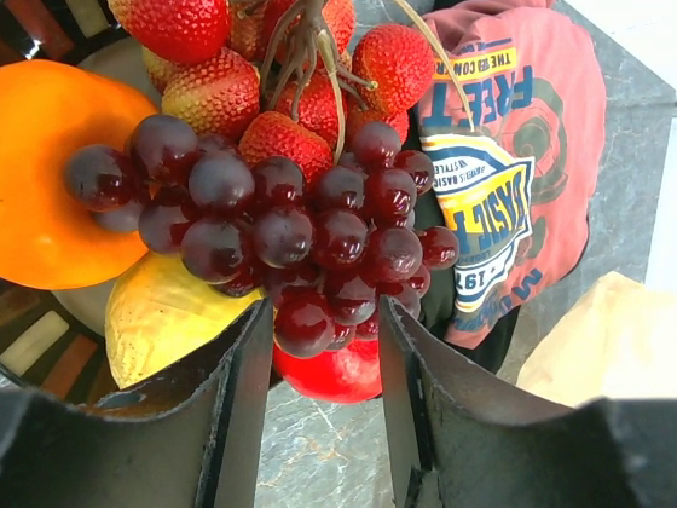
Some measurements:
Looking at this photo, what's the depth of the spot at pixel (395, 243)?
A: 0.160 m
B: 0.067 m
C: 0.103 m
A
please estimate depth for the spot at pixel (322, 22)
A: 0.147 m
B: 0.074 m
A
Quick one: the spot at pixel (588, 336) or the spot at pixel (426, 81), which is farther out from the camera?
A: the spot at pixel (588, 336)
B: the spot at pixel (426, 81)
A
